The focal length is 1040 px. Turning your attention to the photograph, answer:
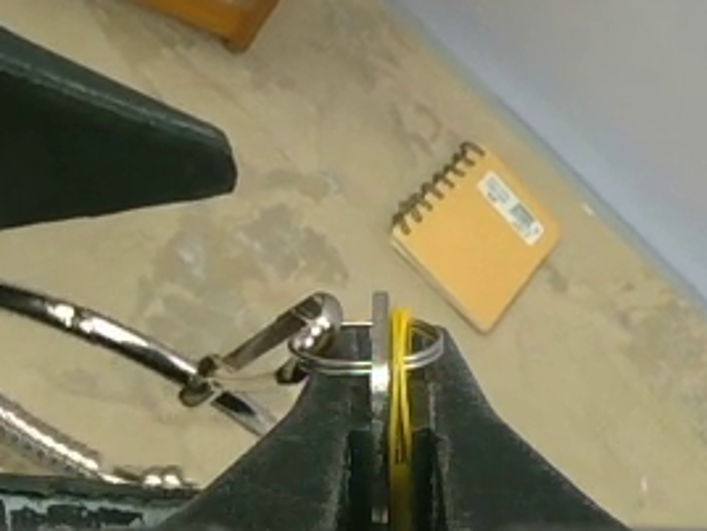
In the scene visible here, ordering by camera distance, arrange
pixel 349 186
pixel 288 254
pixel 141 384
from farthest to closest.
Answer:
pixel 349 186, pixel 288 254, pixel 141 384

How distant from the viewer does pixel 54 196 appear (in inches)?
6.68

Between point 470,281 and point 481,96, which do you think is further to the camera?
point 481,96

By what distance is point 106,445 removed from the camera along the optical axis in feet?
1.561

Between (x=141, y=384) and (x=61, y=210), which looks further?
(x=141, y=384)

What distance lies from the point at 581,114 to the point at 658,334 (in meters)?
0.155

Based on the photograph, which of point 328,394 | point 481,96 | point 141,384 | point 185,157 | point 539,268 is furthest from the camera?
point 481,96

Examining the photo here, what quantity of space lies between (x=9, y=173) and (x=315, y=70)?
1.569ft

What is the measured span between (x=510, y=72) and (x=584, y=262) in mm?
141

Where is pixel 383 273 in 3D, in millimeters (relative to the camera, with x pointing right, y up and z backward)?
(18, -4, -589)

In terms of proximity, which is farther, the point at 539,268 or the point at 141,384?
the point at 539,268

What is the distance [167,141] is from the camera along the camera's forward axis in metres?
0.164

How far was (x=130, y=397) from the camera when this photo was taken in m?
0.491

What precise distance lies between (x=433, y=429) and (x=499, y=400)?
49.6cm

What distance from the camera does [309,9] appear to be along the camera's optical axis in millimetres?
648

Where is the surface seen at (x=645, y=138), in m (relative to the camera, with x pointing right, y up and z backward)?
(0.194, 0.085, -0.680)

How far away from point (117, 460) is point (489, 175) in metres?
0.292

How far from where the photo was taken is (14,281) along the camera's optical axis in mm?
488

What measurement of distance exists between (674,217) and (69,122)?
610 millimetres

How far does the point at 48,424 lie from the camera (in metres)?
0.468

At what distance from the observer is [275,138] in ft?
1.949

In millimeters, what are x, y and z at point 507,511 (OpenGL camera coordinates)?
(12, -19, -82)

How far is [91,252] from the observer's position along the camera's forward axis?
0.512m
